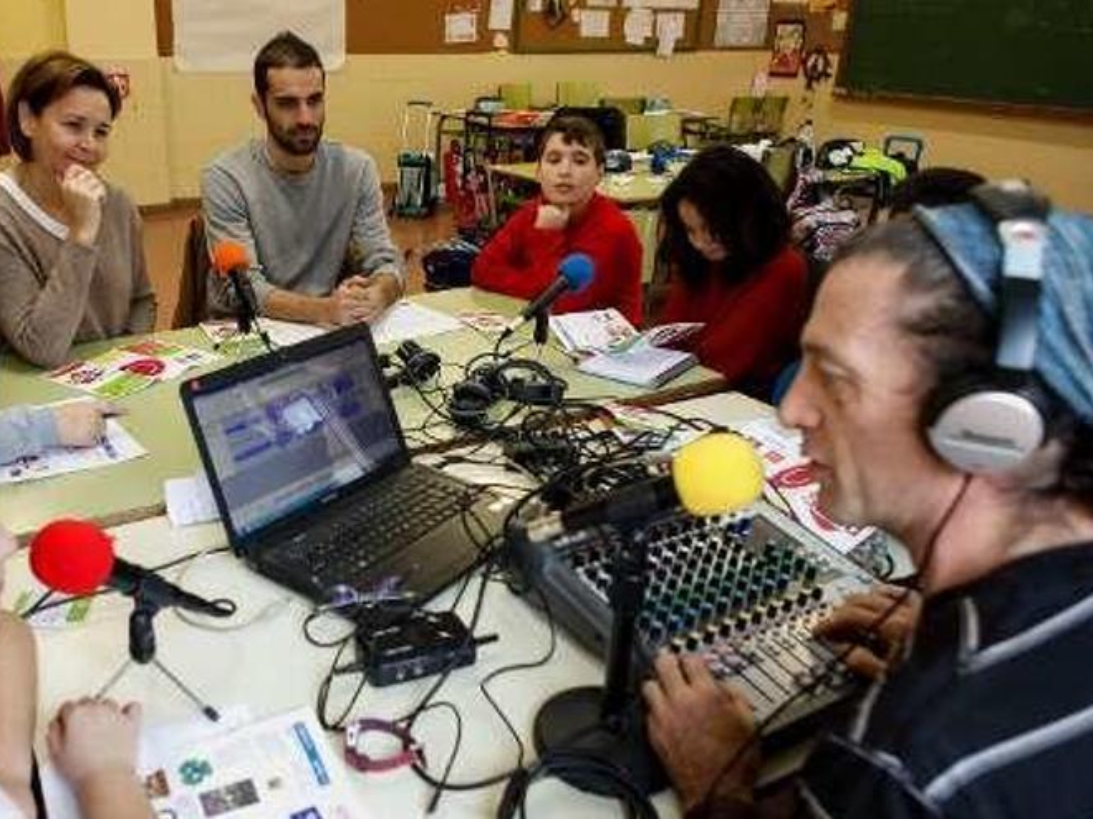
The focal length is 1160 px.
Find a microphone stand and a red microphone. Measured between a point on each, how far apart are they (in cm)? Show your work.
Microphone stand: pixel (613, 700), depth ≈ 102.2 cm
Red microphone: pixel (101, 568), depth ≈ 98.0 cm
Difference across the image ≈ 45.9 cm
Depth difference = 102.2 - 98.0 = 4.2 cm
Straight-line distance = √(difference across the image² + depth difference²) = √(45.9² + 4.2²) = 46.1 cm
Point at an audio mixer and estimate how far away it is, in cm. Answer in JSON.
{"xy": [712, 603], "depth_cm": 113.9}
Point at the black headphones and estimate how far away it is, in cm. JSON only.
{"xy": [1009, 386], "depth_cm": 78.4}
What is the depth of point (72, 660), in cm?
113.5
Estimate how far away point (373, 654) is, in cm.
110.9
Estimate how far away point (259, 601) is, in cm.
123.6
